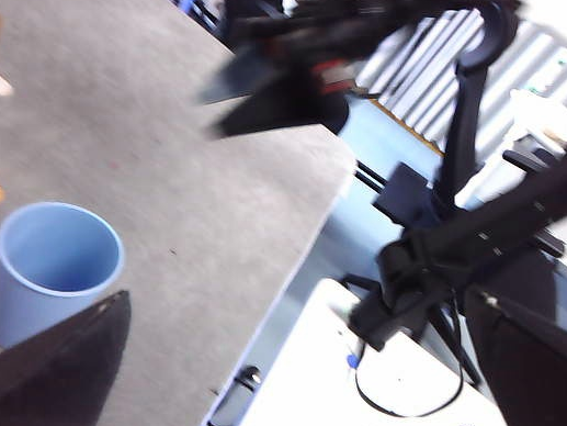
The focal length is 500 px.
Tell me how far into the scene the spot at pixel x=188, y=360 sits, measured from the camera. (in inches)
~18.9 inches
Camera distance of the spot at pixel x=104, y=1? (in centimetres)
~83.5 centimetres
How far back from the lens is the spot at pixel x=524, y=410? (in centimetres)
~10.5 centimetres
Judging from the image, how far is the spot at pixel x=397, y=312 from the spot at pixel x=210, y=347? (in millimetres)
~220 millimetres
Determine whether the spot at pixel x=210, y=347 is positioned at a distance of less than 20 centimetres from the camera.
no
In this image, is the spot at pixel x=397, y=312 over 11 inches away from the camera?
yes
